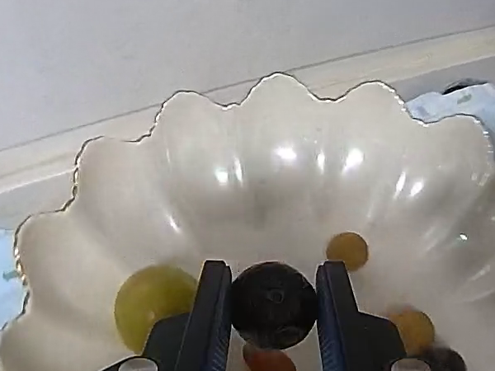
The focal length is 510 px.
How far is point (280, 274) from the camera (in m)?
0.118
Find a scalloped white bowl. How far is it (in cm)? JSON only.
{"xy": [248, 183], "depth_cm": 30.5}
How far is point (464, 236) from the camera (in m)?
0.275
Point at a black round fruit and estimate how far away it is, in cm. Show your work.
Location: (271, 298)
Edge pixels: (273, 261), (273, 349)
Span in pixels = 349 - 261 = 88 px
Real span ≈ 2.1 cm
Depth = focal length × real span / span in pixels = 510 × 2.1 / 88 = 12.2 cm
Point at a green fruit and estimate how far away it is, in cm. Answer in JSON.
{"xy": [162, 291], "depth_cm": 22.0}
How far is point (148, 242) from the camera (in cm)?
27.6
